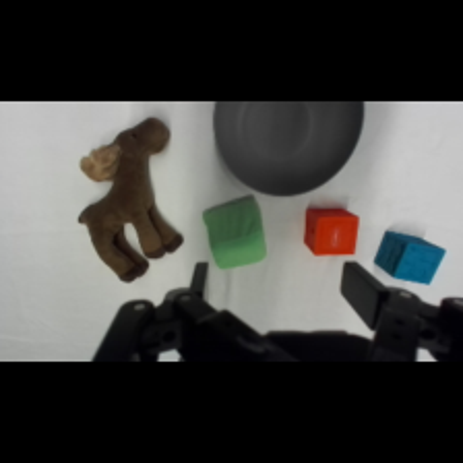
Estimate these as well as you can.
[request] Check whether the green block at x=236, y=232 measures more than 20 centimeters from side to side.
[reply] No.
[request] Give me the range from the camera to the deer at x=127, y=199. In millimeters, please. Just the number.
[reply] 328
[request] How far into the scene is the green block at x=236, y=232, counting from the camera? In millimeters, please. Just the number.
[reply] 350
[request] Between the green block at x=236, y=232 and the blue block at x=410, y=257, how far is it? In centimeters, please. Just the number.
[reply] 24.3
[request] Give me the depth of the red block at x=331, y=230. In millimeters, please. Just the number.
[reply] 336
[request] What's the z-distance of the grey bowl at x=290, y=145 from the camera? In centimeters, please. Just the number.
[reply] 34.6
